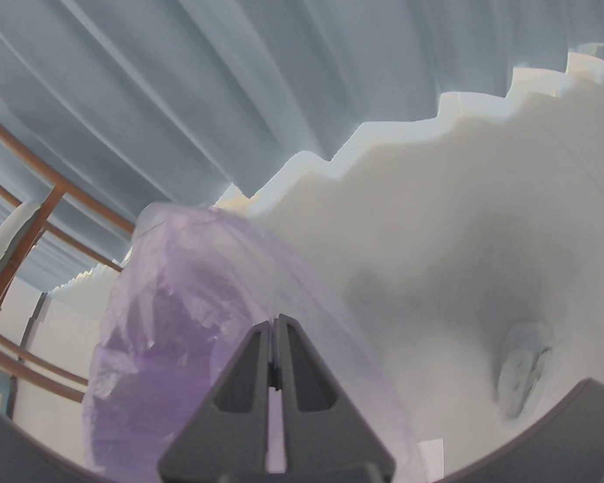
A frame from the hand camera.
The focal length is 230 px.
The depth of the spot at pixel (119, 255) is 74.6 cm.
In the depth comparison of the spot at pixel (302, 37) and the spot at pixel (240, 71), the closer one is the spot at pixel (302, 37).
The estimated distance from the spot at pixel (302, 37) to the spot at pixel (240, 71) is 14.0 cm.
